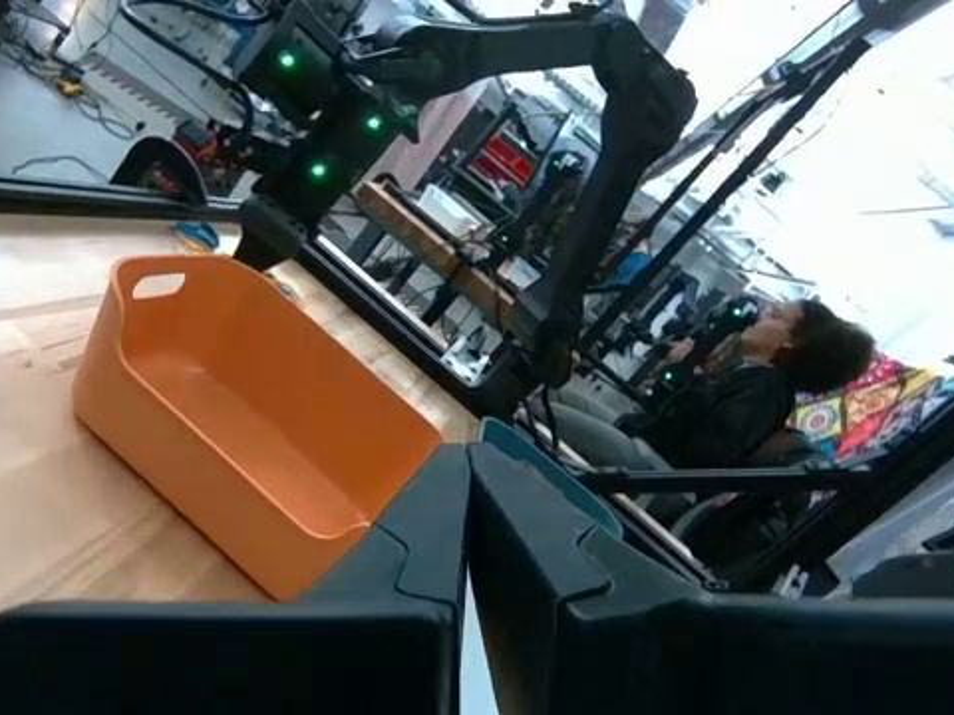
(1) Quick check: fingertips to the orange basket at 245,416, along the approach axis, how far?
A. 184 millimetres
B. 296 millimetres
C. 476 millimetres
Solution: B. 296 millimetres
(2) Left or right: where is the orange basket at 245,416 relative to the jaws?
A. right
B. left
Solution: B. left
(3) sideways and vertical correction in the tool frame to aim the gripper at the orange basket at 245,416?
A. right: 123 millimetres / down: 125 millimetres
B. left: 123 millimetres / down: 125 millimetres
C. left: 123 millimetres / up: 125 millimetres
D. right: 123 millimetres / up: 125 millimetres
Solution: B. left: 123 millimetres / down: 125 millimetres
